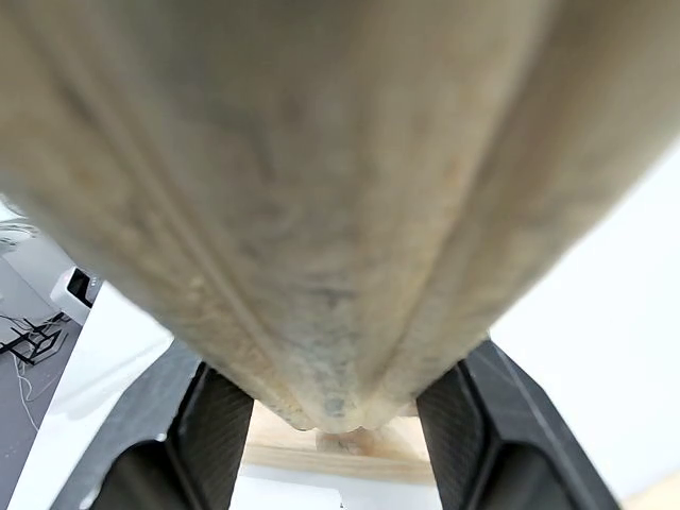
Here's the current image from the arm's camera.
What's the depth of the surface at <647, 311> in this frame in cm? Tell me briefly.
The camera is 16.8 centimeters from the surface at <647, 311>.

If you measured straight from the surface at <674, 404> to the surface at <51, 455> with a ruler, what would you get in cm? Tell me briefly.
They're about 42.8 centimeters apart.

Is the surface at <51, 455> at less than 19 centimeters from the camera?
No.

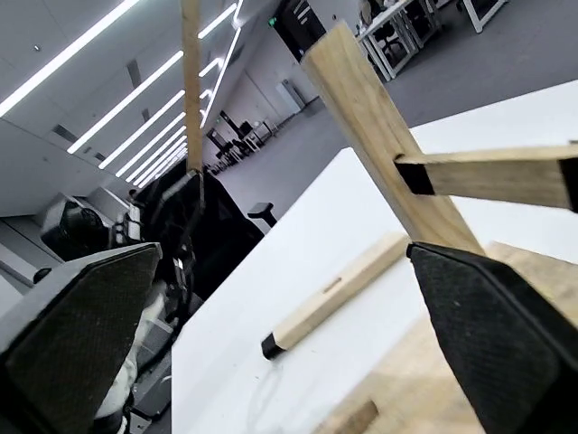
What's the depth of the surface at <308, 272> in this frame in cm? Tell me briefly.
The camera is 47.0 centimeters from the surface at <308, 272>.

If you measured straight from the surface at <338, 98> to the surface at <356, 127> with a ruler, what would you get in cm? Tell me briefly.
They're about 2.4 centimeters apart.

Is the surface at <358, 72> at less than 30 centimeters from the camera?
Yes.

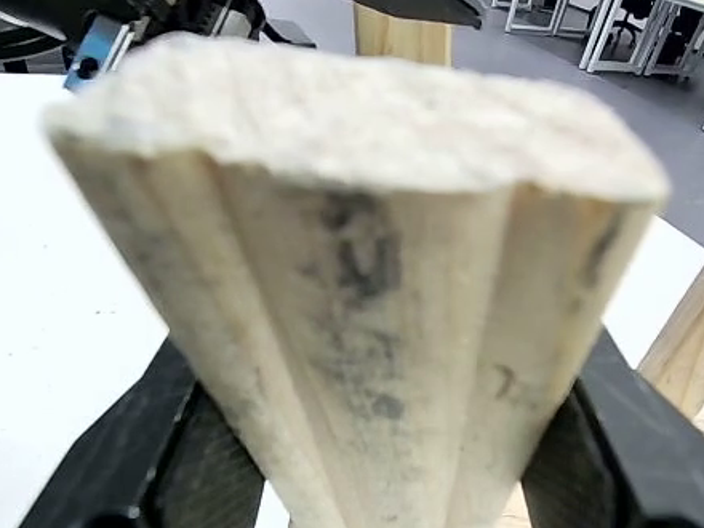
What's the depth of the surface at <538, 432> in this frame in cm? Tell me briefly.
The camera is 6.3 centimeters from the surface at <538, 432>.

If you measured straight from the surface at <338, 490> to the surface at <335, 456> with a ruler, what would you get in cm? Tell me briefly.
They're about 1.0 centimeters apart.

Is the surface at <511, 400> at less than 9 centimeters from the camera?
Yes.

